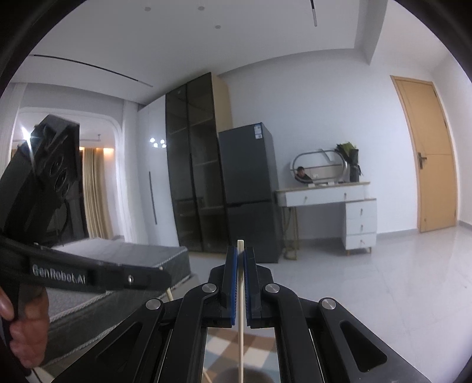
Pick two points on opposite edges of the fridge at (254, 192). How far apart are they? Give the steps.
True size ≈ 49.3 cm
Endpoints: (225, 196), (274, 191)
Apparent size = √((274 − 225)² + (196 − 191)²) = 49 px
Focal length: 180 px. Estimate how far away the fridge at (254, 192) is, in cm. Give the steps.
Depth = focal length × true size / apparent size = 180 × 49.3 / 49 = 181.1 cm
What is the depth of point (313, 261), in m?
1.637
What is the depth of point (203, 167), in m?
2.000
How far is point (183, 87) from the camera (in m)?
1.986
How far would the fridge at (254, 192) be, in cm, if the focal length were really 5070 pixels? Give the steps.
Depth = focal length × true size / apparent size = 5070 × 49.3 / 49 = 5101.0 cm
